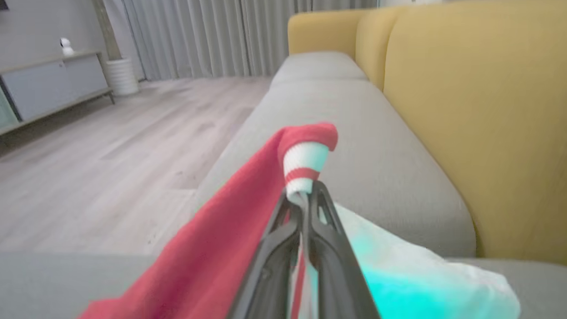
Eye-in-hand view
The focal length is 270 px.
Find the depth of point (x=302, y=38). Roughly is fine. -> 2.51 m
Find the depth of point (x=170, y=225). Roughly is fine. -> 1.04 m
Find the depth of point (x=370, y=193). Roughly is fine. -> 0.51 m
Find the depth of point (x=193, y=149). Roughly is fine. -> 1.65 m
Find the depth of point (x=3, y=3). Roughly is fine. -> 2.01 m
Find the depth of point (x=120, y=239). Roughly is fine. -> 1.00 m
